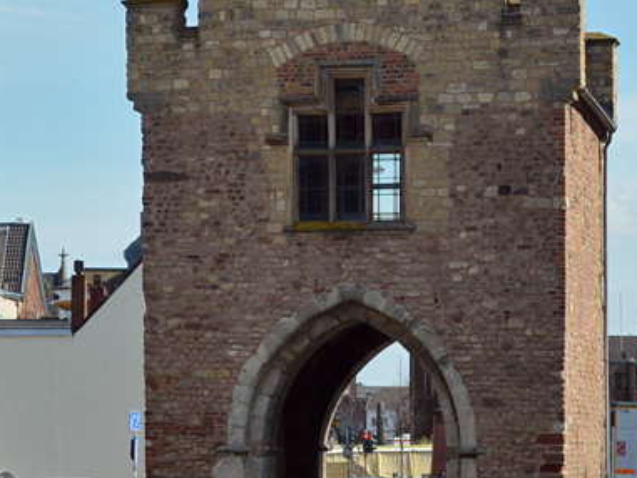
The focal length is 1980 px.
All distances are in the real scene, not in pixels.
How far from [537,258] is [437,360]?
7.46 ft

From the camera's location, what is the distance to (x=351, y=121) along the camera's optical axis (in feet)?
105

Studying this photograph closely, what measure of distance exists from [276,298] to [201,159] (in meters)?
2.60

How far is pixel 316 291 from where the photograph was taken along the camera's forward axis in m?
31.7

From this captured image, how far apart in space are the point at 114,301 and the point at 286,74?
86.1 feet

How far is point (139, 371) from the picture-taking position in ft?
186

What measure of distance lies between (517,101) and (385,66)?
2266mm

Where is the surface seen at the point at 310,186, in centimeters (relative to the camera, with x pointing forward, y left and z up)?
(3211, 13, 85)

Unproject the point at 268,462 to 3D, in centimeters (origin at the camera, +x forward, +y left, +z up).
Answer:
(3215, 80, -357)

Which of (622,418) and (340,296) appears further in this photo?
(622,418)

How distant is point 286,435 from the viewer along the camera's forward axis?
34603 millimetres

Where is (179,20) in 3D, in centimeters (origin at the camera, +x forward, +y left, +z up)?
(3248, 227, 358)

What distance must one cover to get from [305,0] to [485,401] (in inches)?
278

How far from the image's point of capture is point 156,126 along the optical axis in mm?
32500

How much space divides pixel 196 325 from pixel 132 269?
28084 mm

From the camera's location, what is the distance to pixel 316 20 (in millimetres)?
31926

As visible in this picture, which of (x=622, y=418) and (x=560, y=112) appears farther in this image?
(x=622, y=418)

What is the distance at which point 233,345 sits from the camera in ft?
105

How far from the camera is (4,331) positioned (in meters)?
56.8

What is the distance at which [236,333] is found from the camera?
32.0 meters

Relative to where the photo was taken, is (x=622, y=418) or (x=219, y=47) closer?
(x=219, y=47)
